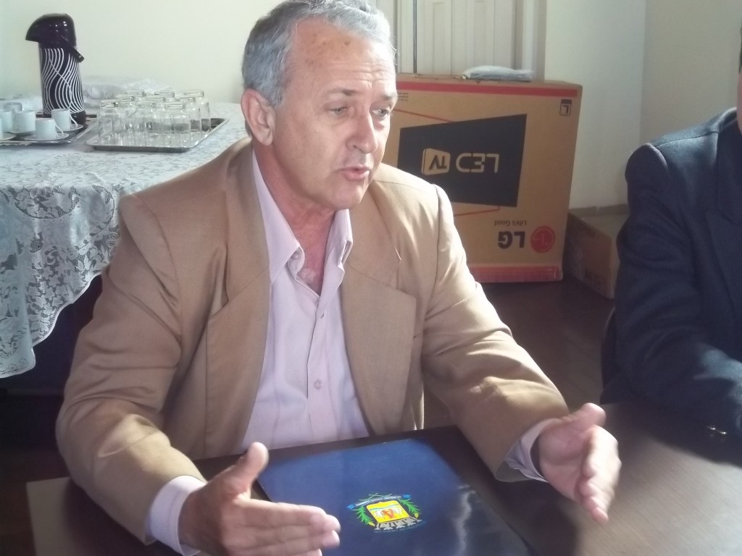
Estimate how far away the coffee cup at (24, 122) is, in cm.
375.5
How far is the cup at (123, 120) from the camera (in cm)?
369.7
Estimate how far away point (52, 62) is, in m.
3.819
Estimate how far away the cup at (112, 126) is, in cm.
360.3
